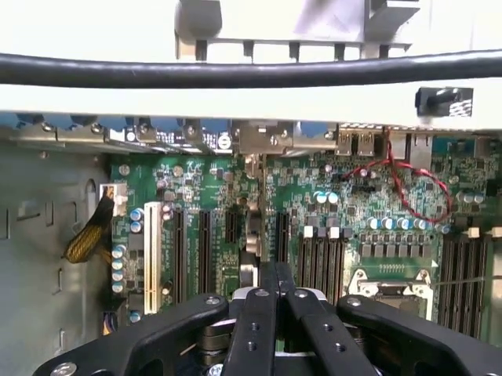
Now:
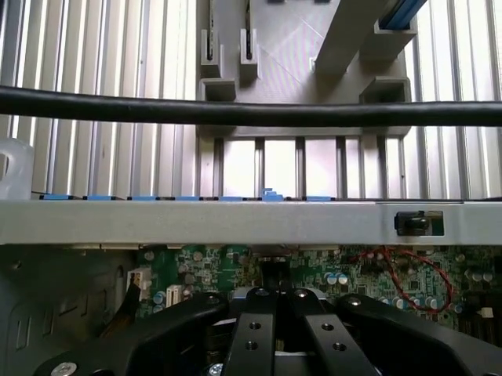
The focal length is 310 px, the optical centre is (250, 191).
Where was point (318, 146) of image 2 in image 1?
[314, 54]
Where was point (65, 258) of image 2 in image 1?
[18, 155]
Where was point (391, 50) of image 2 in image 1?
out of view
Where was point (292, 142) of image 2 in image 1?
[286, 47]
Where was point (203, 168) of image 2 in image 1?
hidden
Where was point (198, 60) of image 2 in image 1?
out of view
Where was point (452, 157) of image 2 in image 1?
hidden
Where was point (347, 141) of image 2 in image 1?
[347, 49]
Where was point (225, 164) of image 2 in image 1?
hidden
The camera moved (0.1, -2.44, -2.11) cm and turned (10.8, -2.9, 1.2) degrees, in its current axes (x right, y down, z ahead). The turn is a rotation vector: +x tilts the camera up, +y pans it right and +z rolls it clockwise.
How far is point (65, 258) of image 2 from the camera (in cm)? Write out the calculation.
Same point in image 1: (18, 155)
Lens distortion: small
Corrected for the turn = (18, 155) rotated by (-10.8, 2.9, -1.2) degrees = (42, 218)
Parallax in y = 218 - 258 = -40 px
Pixels from centre = 218 - 191 = 27 px
Depth = (focal length × move down - pixels from centre × move ahead) / parallax = (310 × (-2.44) - 27 × (-2.11)) / (-40) = (-756.4 - (-56.97)) / (-40) = -699.43 / (-40) = 17.5 cm
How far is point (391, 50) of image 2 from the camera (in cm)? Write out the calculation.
Same point in image 1: out of view, so can't triangulate
Estimated depth ≈ 28.7 cm
